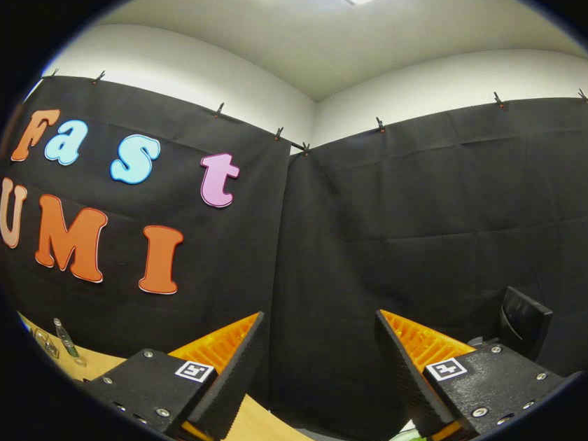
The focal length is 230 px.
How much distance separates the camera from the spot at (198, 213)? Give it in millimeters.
827 millimeters
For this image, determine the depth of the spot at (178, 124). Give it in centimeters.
79.9 centimeters
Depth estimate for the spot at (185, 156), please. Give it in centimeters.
81.0 centimeters
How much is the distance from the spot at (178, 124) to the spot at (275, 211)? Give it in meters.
0.650 meters
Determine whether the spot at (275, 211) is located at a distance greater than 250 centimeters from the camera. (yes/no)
no
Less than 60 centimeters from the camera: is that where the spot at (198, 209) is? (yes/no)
no
